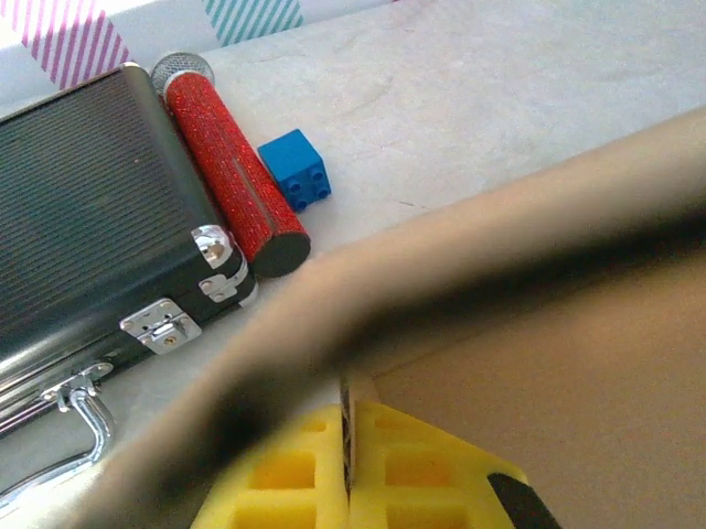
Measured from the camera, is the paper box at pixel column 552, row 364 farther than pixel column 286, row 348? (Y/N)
N
